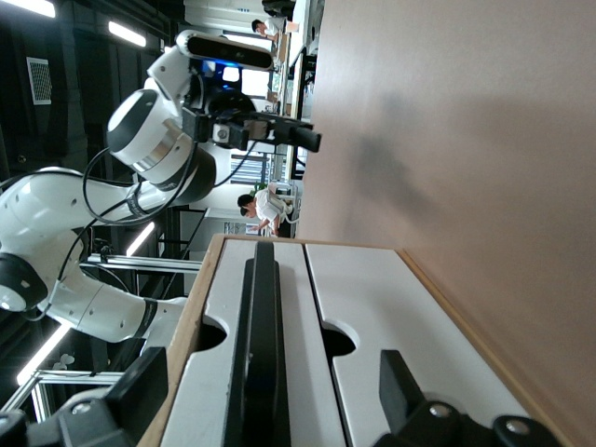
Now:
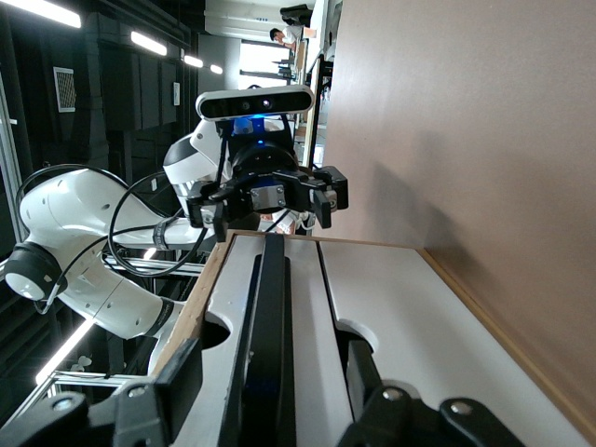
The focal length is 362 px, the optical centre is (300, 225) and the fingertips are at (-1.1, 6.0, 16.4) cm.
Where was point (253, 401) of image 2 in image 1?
[252, 395]
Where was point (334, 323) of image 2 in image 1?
[320, 323]
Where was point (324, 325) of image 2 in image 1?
[311, 325]
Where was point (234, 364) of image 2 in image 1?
[232, 363]
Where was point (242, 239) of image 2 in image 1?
[233, 243]
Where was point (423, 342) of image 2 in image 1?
[399, 338]
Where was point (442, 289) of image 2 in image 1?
[417, 287]
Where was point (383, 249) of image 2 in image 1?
[364, 250]
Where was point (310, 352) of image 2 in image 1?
[299, 350]
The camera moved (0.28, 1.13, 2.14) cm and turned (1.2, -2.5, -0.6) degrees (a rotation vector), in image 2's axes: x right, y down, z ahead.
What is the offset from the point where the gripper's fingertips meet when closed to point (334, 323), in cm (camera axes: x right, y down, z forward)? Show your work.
Match in image 1: (320, 323)
Lens distortion: small
Without the rotation = (320, 323) rotated by (-1.2, 2.5, 0.6) degrees = (335, 332)
Shift in y = 332 - 323 = 9 px, too small to triangulate
Depth by eye ≈ 22.3 cm
Right of the camera = (x - centre x) · depth / focal length = (334 - 300) · 22.3 / 362 = 2.1 cm
Down from the camera = (y - centre y) · depth / focal length = (323 - 225) · 22.3 / 362 = 6.0 cm
Offset = (right, down, depth) - fingertips = (2.1, 6.0, 22.3) - (-1.1, 6.0, 16.4) = (3.2, 0.0, 5.9) cm
Would the fingertips close on that exact spot? no
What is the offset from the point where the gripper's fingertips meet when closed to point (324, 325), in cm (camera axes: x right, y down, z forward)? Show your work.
Match in image 1: (311, 325)
Lens distortion: small
Without the rotation = (311, 325) rotated by (-1.2, 2.5, 0.6) degrees = (326, 334)
Shift in y = 334 - 325 = 9 px, too small to triangulate
Depth by eye ≈ 21.3 cm
Right of the camera = (x - centre x) · depth / focal length = (324 - 300) · 21.3 / 362 = 1.4 cm
Down from the camera = (y - centre y) · depth / focal length = (325 - 225) · 21.3 / 362 = 5.9 cm
Offset = (right, down, depth) - fingertips = (1.4, 5.9, 21.3) - (-1.1, 6.0, 16.4) = (2.5, -0.1, 4.9) cm
Would the fingertips close on that exact spot? no
